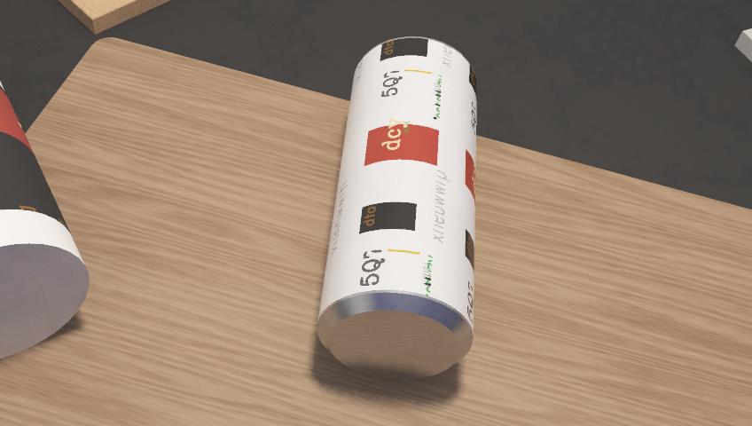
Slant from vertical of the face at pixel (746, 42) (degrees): 1
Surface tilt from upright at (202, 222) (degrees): 90
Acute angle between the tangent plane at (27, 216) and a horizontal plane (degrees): 35
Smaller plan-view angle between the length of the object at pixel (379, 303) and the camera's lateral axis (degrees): 85
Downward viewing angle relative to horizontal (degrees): 51
